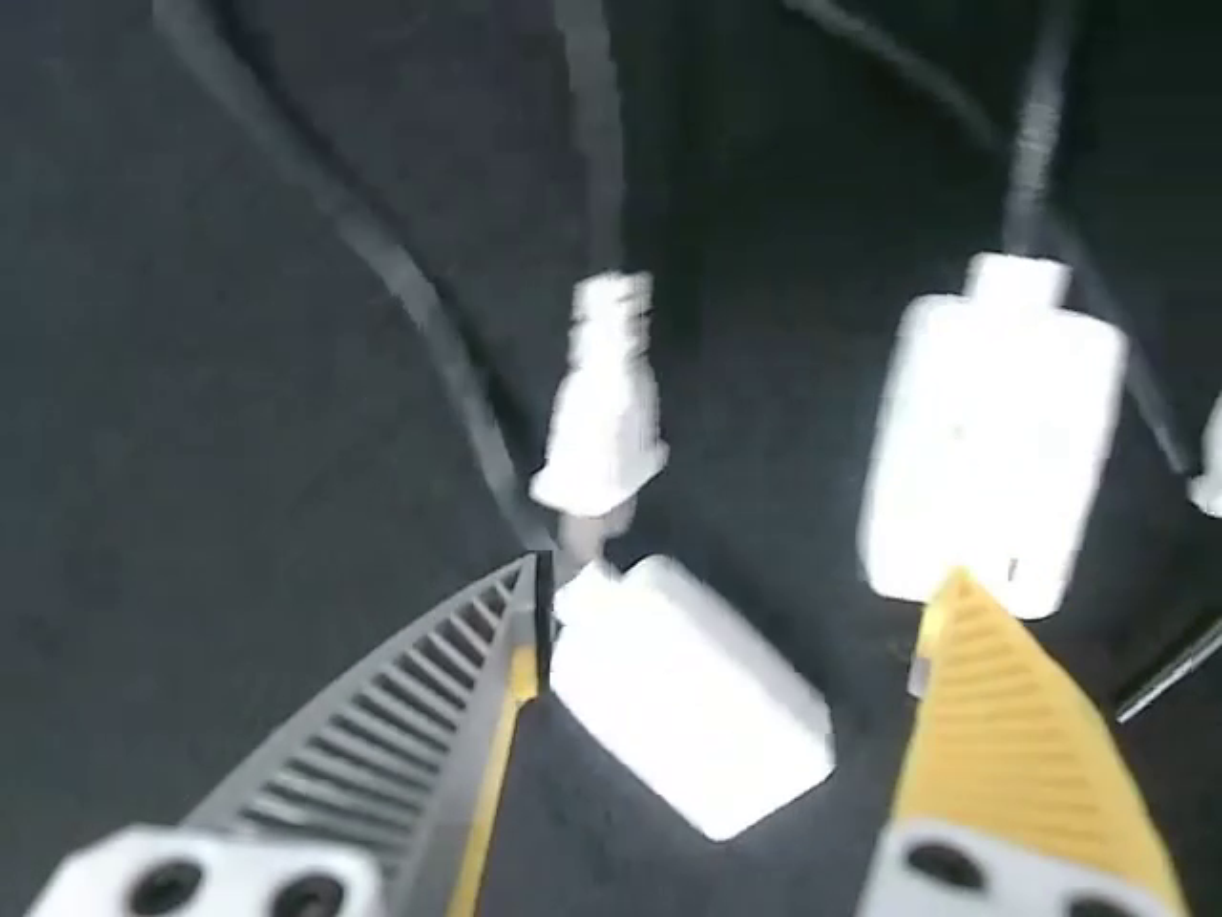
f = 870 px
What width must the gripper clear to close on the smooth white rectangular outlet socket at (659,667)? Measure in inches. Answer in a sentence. The span of the smooth white rectangular outlet socket at (659,667) from edge to edge is 1.3 in.
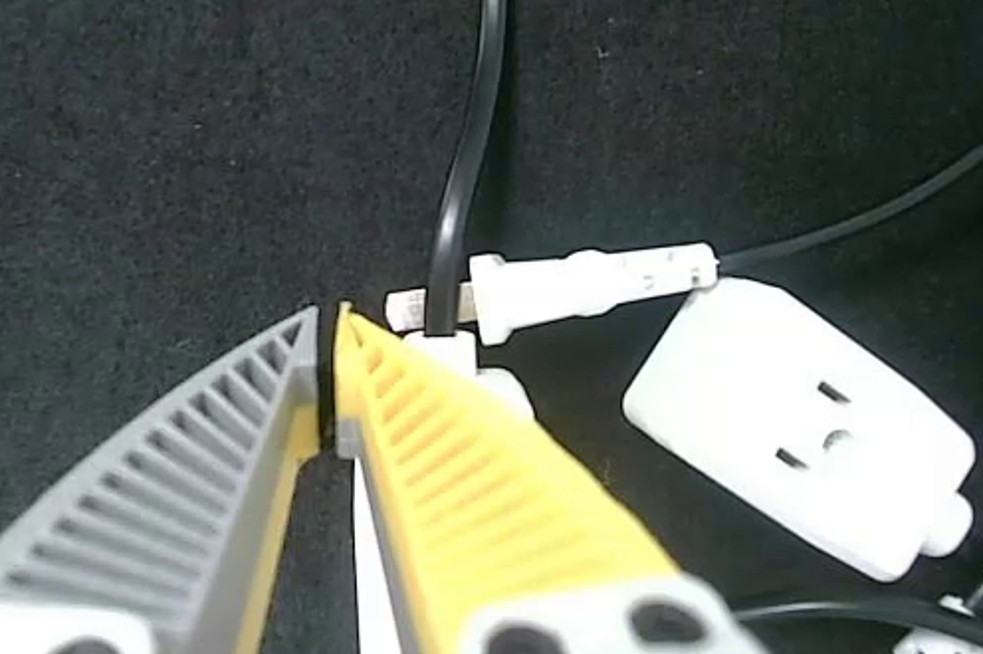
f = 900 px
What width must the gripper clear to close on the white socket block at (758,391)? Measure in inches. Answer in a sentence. The span of the white socket block at (758,391) from edge to edge is 1.1 in.
